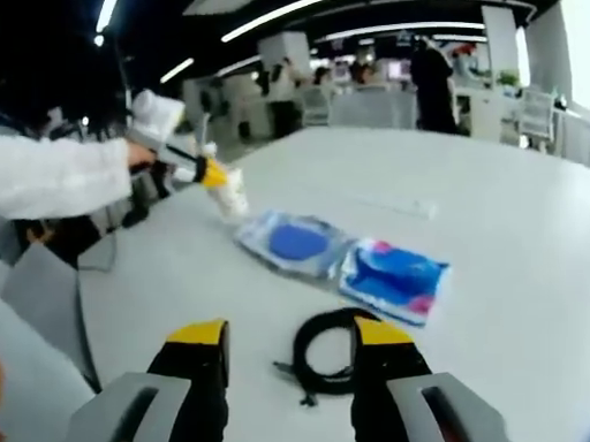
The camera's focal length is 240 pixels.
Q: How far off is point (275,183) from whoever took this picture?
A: 65.6 cm.
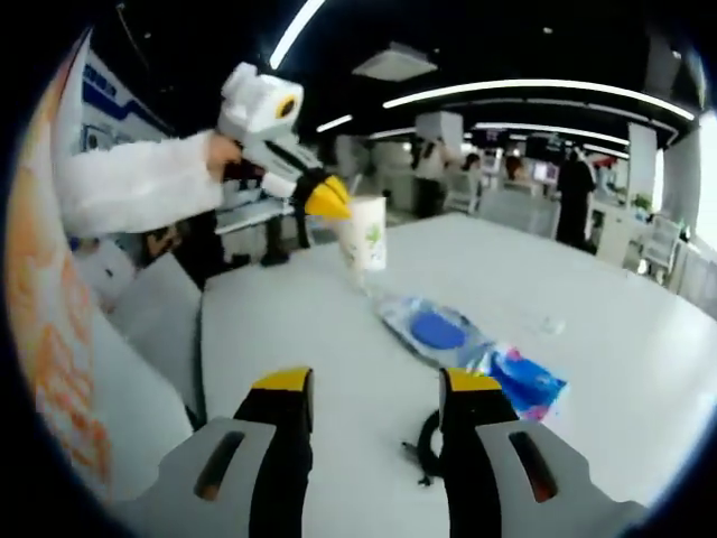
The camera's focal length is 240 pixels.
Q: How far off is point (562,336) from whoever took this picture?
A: 32.9 cm.
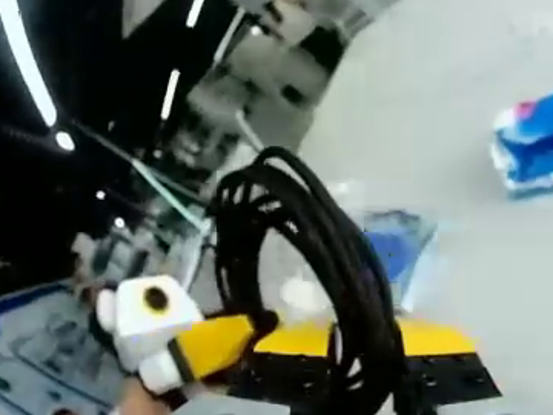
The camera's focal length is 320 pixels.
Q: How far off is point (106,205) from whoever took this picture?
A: 422.9 cm.
